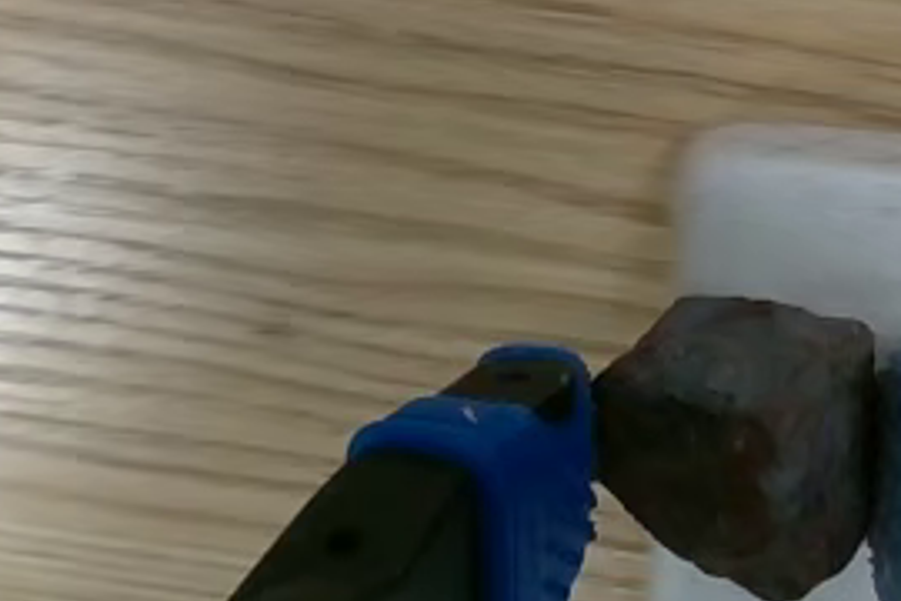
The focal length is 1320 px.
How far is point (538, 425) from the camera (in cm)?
12.2
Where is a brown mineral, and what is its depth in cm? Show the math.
Position in the image: (732, 419)
Edge pixels: (734, 298), (734, 579)
Apparent size = 579 - 298 = 281 px
Physical size ~ 2.8 cm
Depth = focal length * physical size / apparent size = 1320 * 2.8 / 281 = 13.2 cm
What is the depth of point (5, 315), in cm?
14.0
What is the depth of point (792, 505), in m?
0.126
